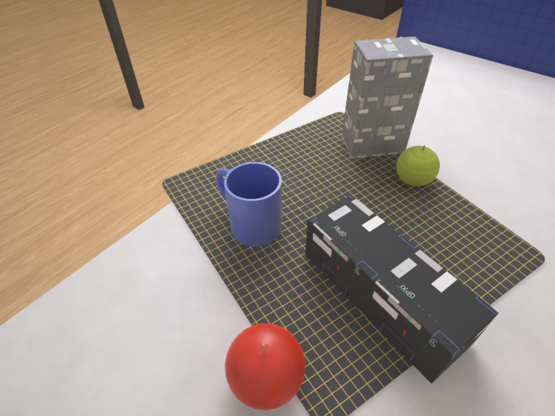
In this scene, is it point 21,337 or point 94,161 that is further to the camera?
point 94,161

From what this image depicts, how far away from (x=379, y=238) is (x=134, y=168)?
1.362 m

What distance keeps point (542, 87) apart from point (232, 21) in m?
2.303

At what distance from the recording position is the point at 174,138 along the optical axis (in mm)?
1718

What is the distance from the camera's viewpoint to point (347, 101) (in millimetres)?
630

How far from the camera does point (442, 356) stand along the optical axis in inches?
13.87

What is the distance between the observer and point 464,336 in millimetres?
351

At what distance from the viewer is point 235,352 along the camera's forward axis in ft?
1.151

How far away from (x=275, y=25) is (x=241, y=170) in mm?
2428

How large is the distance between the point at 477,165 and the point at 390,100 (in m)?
0.197

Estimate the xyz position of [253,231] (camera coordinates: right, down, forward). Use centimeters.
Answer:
(-3.1, 3.1, 49.3)

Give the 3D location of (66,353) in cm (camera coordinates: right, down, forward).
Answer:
(-23.2, 16.0, 41.9)

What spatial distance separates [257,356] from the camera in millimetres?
340

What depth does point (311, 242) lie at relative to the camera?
472mm

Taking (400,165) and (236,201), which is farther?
(400,165)

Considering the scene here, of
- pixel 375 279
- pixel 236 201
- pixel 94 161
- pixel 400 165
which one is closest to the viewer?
pixel 375 279

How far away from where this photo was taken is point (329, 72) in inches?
83.96
